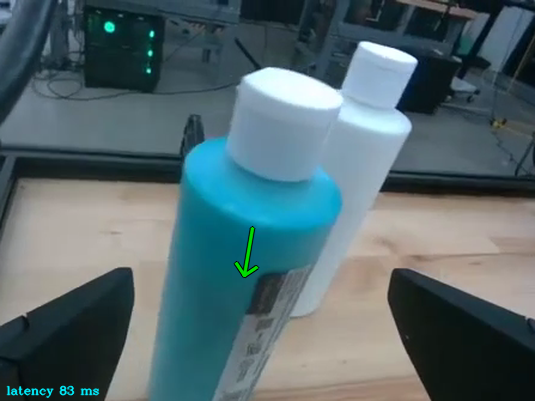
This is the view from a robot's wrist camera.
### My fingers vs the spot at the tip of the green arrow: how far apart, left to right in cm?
Left 0.7 cm.

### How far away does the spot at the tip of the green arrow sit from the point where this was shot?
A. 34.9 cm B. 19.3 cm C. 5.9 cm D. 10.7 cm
D

